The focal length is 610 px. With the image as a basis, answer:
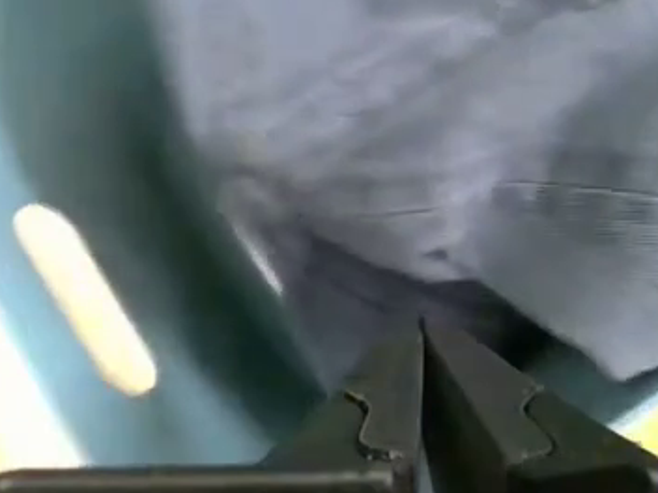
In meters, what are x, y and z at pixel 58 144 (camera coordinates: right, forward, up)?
(-0.082, 0.190, 0.031)

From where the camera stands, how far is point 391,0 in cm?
11.4

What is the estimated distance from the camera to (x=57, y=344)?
0.150 metres

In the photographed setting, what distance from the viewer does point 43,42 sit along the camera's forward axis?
0.186 meters

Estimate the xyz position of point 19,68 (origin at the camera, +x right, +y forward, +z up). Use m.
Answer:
(-0.089, 0.179, 0.052)

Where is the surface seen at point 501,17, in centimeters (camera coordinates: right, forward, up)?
(3.2, 10.7, 4.2)

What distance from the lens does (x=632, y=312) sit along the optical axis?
104mm

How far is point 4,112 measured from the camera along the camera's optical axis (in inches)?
6.84

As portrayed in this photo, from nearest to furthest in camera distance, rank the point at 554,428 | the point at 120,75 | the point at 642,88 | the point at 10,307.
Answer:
the point at 554,428
the point at 642,88
the point at 10,307
the point at 120,75

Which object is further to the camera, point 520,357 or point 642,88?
point 520,357

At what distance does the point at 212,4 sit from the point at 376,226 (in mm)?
55

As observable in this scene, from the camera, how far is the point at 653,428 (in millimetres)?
214

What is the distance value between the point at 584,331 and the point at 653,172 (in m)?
0.031

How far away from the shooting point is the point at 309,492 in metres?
0.035

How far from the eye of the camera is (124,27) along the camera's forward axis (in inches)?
8.12

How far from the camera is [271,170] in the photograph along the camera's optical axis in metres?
0.120

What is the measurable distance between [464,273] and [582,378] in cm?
3.3

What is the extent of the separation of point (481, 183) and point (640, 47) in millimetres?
36

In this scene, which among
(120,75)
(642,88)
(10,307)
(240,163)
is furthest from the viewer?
(120,75)

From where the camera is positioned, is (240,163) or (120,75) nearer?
(240,163)

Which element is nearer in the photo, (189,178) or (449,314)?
(449,314)

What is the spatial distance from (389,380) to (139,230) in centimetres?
15.3
